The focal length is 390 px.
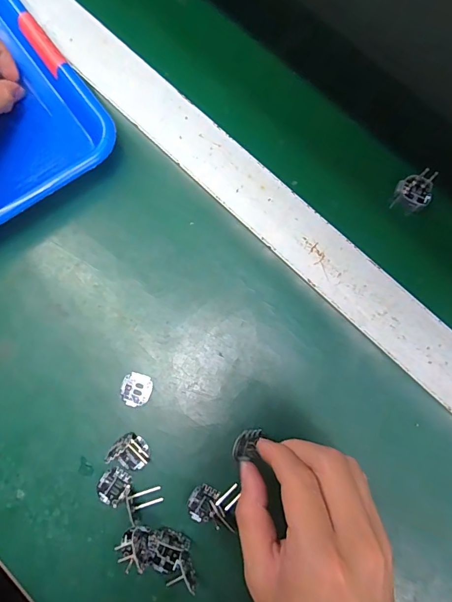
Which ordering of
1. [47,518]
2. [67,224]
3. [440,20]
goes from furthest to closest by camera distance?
[440,20] > [67,224] > [47,518]

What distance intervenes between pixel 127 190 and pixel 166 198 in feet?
0.112

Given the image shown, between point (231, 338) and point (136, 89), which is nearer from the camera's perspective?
point (231, 338)

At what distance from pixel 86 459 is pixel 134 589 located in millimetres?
93

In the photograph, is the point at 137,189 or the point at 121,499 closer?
the point at 121,499

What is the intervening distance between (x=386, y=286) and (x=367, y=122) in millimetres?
442

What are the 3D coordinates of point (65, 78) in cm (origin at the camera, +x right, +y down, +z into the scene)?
(-13.3, -18.5, 32.5)

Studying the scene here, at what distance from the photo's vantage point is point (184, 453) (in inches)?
11.28

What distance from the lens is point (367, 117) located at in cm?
63.6

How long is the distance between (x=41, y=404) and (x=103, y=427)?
50mm

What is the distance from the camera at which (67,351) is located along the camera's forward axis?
0.302 meters

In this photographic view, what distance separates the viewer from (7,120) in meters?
0.339

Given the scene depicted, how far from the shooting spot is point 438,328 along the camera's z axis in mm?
307

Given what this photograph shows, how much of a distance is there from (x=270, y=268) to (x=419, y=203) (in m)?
0.142

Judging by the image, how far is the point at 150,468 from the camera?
28.5cm

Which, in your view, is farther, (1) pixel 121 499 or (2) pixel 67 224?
(2) pixel 67 224

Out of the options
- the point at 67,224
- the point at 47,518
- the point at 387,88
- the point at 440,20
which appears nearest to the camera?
the point at 47,518

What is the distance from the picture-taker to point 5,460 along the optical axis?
0.939ft

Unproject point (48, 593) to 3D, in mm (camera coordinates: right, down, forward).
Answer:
(-122, 201, 270)

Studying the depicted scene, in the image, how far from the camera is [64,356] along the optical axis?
0.301 meters

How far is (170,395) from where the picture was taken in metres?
0.295

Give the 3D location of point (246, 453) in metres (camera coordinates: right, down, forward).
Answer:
(0.014, 0.104, 0.268)

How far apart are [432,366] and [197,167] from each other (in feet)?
0.814
